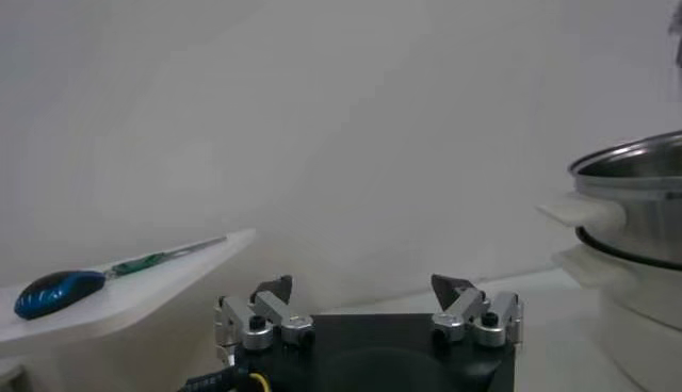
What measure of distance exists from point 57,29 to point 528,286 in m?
0.996

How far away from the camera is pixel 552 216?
0.332 metres

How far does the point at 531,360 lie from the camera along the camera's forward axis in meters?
0.414

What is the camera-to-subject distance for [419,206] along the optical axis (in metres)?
0.660

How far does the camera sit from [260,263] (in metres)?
0.723

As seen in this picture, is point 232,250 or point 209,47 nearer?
point 232,250

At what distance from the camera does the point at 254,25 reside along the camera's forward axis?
2.085 feet

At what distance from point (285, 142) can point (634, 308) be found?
1.816 feet

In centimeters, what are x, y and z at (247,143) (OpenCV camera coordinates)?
(-18.0, -11.3, 67.7)

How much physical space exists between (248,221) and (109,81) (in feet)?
1.269

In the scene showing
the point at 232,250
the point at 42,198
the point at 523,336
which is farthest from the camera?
the point at 42,198

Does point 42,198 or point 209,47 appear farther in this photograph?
point 42,198

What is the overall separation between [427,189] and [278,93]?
1.080 ft

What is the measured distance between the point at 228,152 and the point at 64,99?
0.356 m

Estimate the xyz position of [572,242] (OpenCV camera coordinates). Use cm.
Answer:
(41.9, 7.3, 63.1)

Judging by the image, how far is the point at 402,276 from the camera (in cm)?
68.9

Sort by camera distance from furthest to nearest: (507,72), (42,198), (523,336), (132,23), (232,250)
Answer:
(42,198)
(132,23)
(507,72)
(232,250)
(523,336)

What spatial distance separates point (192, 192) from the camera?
0.708 meters

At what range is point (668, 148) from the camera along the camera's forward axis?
0.419m

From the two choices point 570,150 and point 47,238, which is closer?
point 570,150

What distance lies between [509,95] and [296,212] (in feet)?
1.446

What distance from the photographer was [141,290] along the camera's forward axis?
388mm

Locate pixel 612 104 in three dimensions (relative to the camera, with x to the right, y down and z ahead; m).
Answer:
(0.459, -0.164, 0.589)
